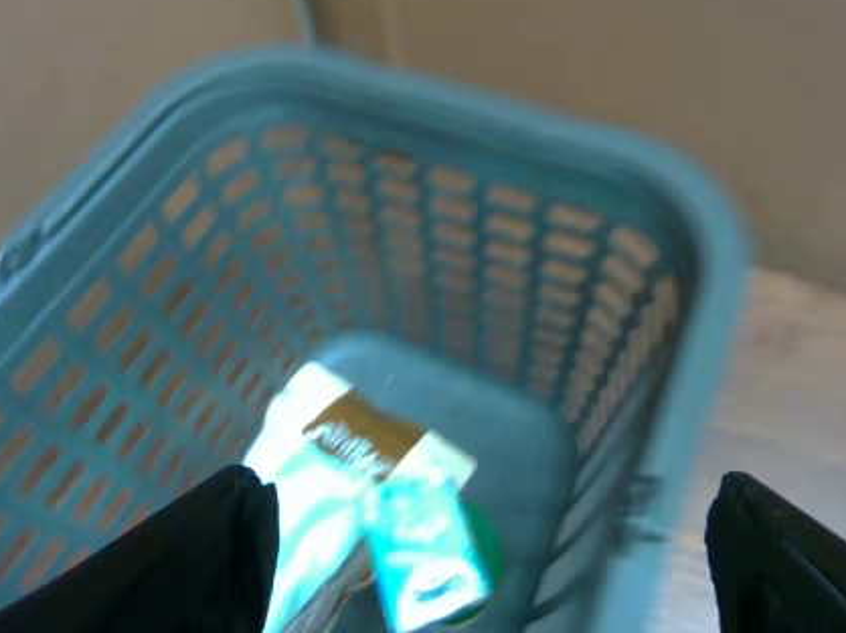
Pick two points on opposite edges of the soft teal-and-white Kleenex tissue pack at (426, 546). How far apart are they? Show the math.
Physical span ≈ 5.0 cm
Opposite edges: (374, 564), (467, 532)
Apparent span = √((467 - 374)² + (564 - 532)²) = 98 px
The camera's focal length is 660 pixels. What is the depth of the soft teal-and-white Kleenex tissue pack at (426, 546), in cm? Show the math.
Depth = focal length · physical span / apparent span = 660 · 5.0 / 98 = 33.7 cm
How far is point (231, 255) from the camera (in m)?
0.405
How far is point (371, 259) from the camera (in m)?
0.450
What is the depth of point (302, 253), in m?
0.451
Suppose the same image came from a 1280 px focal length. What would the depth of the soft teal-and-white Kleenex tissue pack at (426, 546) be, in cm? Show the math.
Depth = focal length · physical span / apparent span = 1280 · 5.0 / 98 = 65.3 cm
